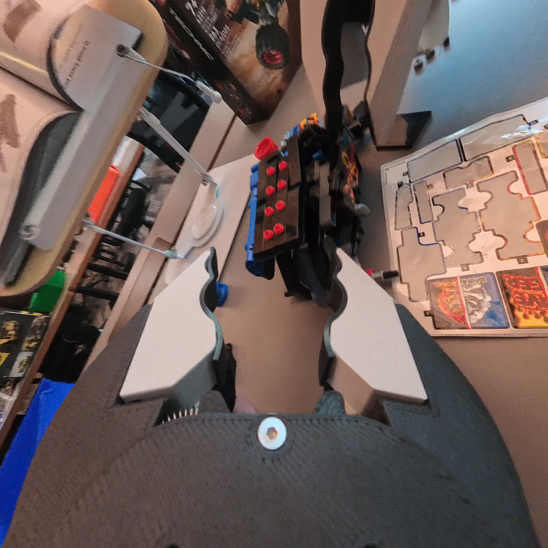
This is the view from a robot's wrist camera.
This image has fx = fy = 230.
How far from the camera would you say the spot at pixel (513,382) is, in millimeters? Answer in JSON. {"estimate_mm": 113}
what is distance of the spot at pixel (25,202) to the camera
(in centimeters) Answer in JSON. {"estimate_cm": 20.5}
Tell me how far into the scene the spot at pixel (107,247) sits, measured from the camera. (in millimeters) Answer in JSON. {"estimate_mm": 3471}
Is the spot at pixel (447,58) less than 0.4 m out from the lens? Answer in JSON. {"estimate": true}
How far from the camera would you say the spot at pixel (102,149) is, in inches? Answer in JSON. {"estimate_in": 9.0}
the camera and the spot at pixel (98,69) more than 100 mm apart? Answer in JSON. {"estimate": true}
